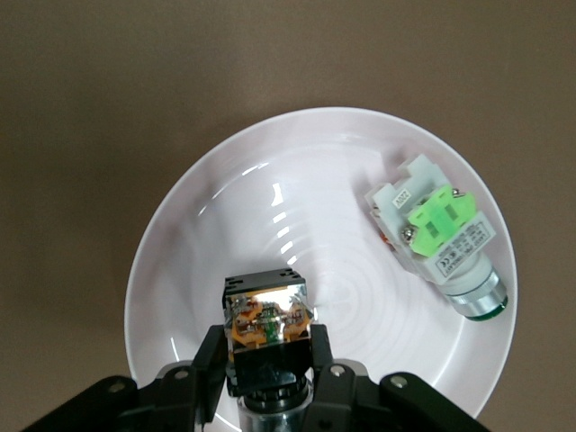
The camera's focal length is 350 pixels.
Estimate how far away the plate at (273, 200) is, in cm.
16.3
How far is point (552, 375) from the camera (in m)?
0.208
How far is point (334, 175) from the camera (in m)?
0.168
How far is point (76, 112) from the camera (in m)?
0.147
